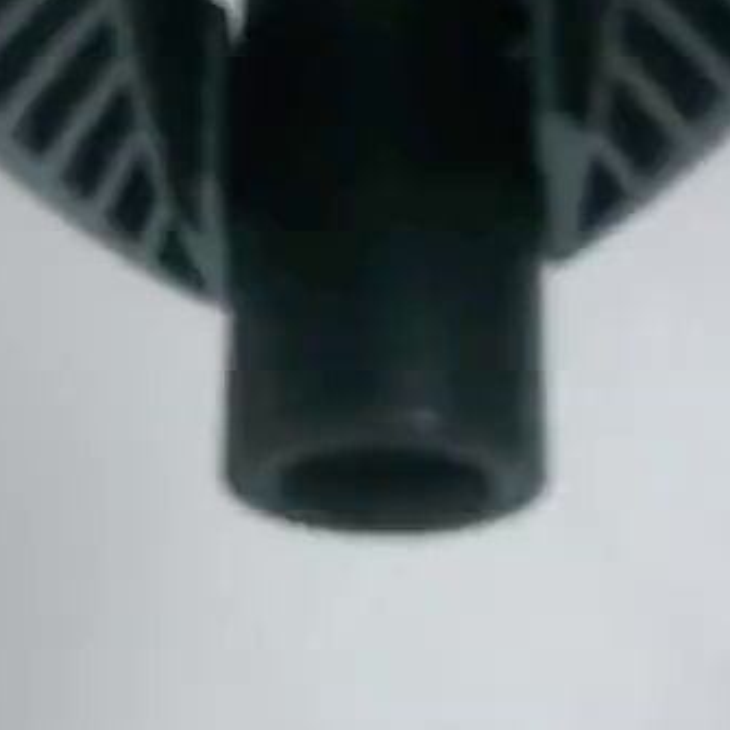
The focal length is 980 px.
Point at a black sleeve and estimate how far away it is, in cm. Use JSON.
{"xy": [384, 354], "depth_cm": 7.0}
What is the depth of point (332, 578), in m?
0.218
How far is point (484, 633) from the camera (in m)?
0.223
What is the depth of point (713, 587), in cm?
22.4
